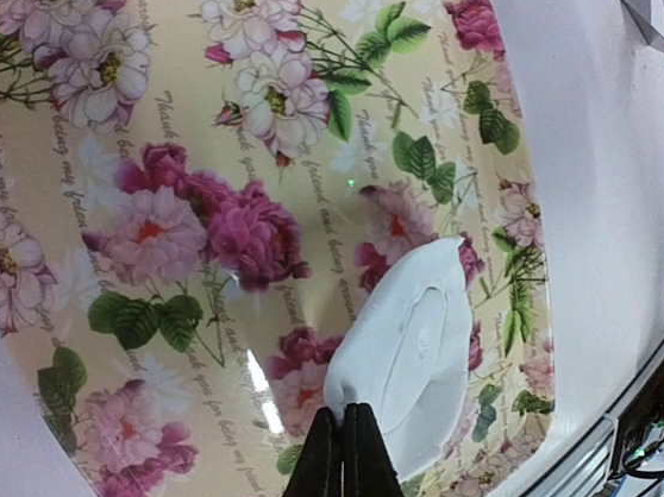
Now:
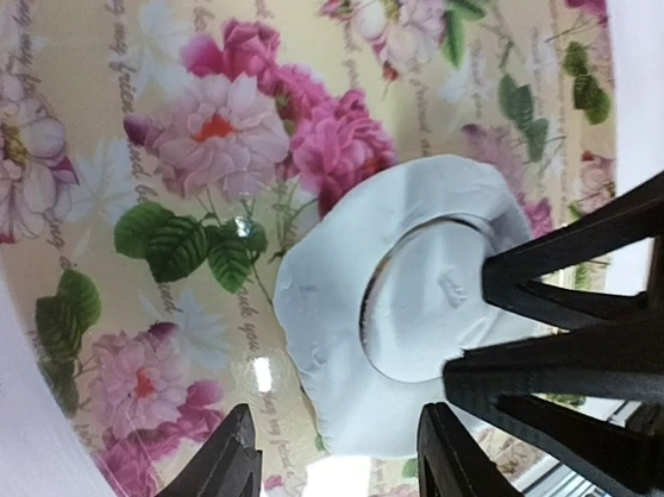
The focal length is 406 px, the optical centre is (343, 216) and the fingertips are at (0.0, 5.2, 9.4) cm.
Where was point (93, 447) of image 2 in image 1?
[92, 479]
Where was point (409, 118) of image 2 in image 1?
[307, 193]
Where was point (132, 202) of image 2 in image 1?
[98, 293]
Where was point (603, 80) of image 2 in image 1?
[508, 111]
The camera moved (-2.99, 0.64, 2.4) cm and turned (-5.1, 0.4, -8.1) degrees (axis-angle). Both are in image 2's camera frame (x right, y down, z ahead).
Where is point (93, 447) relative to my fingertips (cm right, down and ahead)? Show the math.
In image 1: (92, 479)
Lens distortion: too large to triangulate
Depth by eye ~ 7.7 cm
Right of the camera ~ -6.3 cm
Down from the camera ~ 5.8 cm
Offset = (right, down, depth) - fingertips = (-6.3, 5.8, 7.7) - (0.0, 5.2, 9.4) = (-6.3, 0.6, -1.7) cm
Would the fingertips close on that exact spot? no
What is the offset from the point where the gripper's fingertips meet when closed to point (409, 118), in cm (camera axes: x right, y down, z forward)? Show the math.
In image 1: (307, 193)
Lens distortion: small
Corrected for the turn = (307, 193) rotated by (5.1, -0.4, 8.1) degrees = (310, 151)
Disparity in x = 310 - 409 = -99 px
Pixels from centre = 310 - 343 = -33 px
Depth = (focal length * move right - pixels from centre * move ahead) / disparity = (406 * (-2.99) - (-33) * 2.4) / (-99) = (-1213.94 - (-79.2)) / (-99) = -1134.74 / (-99) = 11.5 cm
Right of the camera = (x - centre x) * depth / focal length = (409 - 343) * 11.5 / 406 = 1.9 cm
Down from the camera = (y - centre y) * depth / focal length = (118 - 216) * 11.5 / 406 = -2.8 cm
Offset = (right, down, depth) - fingertips = (1.9, -2.8, 11.5) - (0.0, 5.2, 9.4) = (1.9, -8.0, 2.1) cm
Would the fingertips close on that exact spot? no
